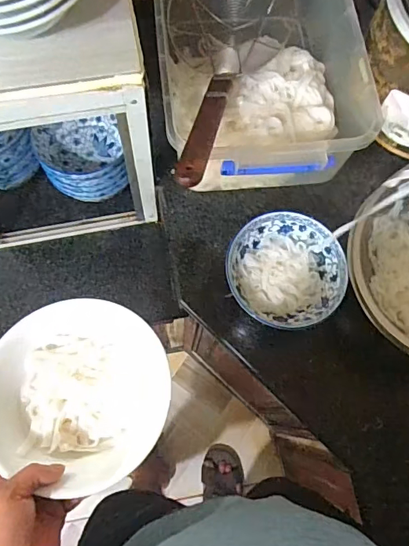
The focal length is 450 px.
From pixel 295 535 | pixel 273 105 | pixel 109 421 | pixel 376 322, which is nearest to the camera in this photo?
pixel 295 535

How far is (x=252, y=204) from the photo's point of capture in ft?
2.508

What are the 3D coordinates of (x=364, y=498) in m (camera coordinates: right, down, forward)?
(0.221, 0.310, 0.633)

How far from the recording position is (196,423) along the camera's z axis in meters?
1.264

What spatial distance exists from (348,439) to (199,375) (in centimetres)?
67.2

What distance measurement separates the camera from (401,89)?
2.163ft

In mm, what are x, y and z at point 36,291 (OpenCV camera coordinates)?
(-316, 35, 856)

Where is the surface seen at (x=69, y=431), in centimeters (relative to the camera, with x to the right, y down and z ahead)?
(-14.7, 17.2, 49.9)

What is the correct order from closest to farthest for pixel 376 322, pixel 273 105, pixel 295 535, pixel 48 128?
pixel 295 535 → pixel 376 322 → pixel 273 105 → pixel 48 128

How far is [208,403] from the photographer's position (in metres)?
1.281

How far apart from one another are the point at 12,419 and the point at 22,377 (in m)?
0.045

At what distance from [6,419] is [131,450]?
13.6 cm

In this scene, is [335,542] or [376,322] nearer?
[335,542]

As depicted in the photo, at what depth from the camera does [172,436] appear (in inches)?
48.81

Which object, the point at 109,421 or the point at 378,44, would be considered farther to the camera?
the point at 378,44

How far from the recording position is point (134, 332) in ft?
1.707

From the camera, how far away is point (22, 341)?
51.7 cm

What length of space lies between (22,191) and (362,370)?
2.275ft

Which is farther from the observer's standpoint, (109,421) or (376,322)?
(376,322)

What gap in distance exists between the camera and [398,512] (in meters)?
0.633

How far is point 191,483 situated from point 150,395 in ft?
2.715

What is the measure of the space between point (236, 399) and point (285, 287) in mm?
699

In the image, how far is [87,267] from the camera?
0.867m
